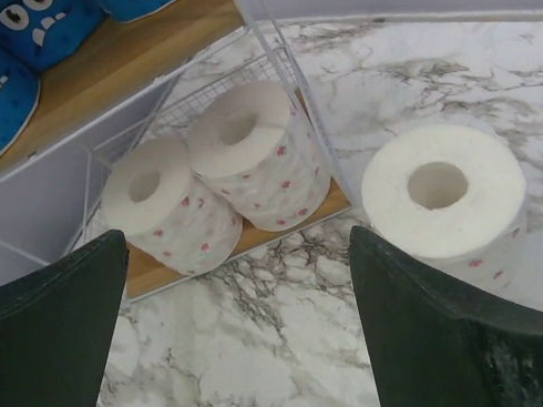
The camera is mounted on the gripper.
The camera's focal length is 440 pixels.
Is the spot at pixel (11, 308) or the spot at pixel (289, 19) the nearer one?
The spot at pixel (11, 308) sits closer.
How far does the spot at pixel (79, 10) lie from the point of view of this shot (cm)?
33.4 cm or so.
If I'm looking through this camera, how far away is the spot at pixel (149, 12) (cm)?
32.1 cm, roughly.
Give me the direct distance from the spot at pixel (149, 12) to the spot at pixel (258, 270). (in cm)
Looks like 28.1 cm.
